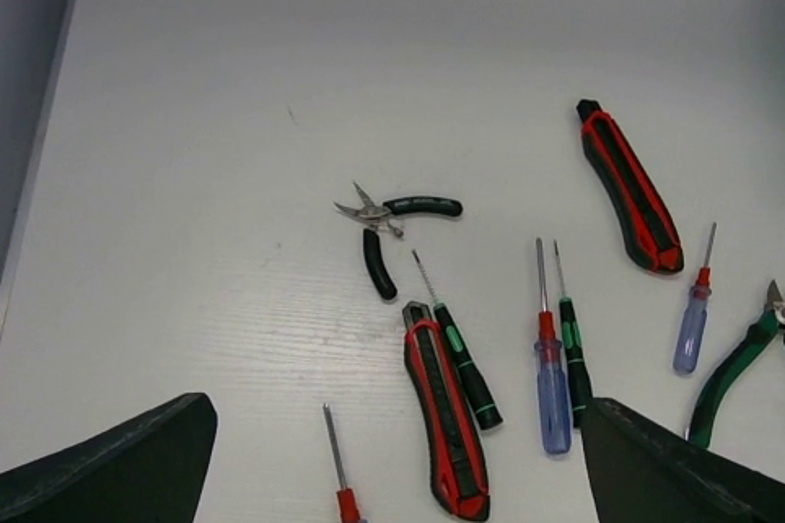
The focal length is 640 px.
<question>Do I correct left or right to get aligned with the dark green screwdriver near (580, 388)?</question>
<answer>right</answer>
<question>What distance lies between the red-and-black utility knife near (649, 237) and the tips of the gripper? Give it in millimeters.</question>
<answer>~391 millimeters</answer>
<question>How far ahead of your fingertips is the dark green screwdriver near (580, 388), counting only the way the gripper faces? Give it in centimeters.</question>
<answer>~18.0 centimeters</answer>
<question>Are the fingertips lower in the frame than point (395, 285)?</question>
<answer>yes</answer>
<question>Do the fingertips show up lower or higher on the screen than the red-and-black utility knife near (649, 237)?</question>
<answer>lower</answer>
